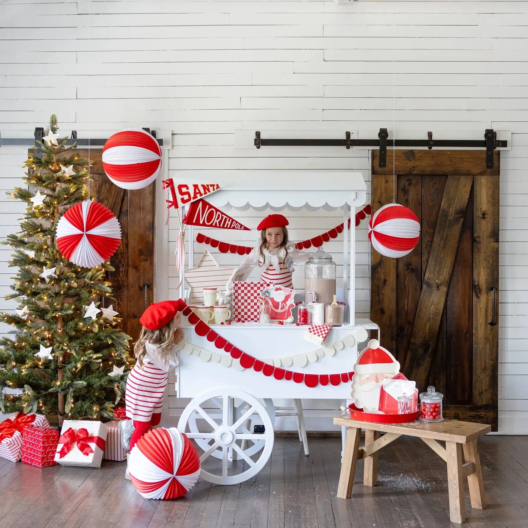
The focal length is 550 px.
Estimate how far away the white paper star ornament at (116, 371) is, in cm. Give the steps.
Edge pixels: (108, 373), (123, 373)
Physical size ≈ 10.9 cm
Size in pixels = 123 − 108 = 15 px
Distance = focal length × physical size / size in pixels = 550 × 10.9 / 15 = 399.7 cm
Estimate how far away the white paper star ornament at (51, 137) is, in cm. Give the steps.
Edge pixels: (42, 137), (57, 143)
Physical size ≈ 11.7 cm
Size in pixels = √((57 − 42)² + (143 − 137)²) = 16 px
Distance = focal length × physical size / size in pixels = 550 × 11.7 / 16 = 402.2 cm
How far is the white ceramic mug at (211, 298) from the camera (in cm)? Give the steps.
Edge pixels: (210, 287), (210, 306)
Physical size ≈ 11.9 cm
Size in pixels = 306 − 287 = 19 px
Distance = focal length × physical size / size in pixels = 550 × 11.9 / 19 = 344.5 cm
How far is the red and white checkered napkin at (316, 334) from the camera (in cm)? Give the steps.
Edge pixels: (305, 339), (331, 326)
Physical size ≈ 17.1 cm
Size in pixels = √((331 − 305)² + (339 − 326)²) = 29 px
Distance = focal length × physical size / size in pixels = 550 × 17.1 / 29 = 324.3 cm
